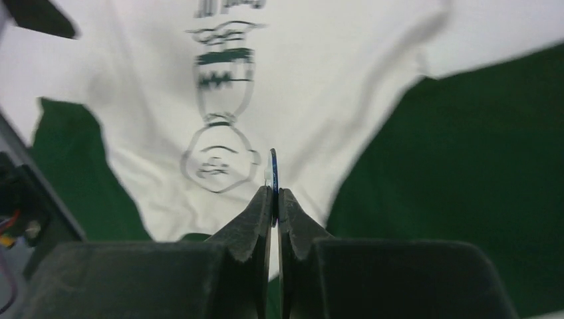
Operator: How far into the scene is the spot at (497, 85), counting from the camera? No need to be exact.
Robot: 9 inches
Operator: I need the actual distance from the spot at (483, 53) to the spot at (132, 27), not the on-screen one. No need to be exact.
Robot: 17 inches
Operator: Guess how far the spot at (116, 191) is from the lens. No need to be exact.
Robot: 16 inches
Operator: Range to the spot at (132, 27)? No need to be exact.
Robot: 17 inches
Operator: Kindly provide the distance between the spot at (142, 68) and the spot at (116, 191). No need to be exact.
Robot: 7 inches
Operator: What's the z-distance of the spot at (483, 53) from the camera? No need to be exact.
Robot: 10 inches
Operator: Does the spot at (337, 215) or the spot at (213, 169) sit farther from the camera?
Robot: The spot at (213, 169)
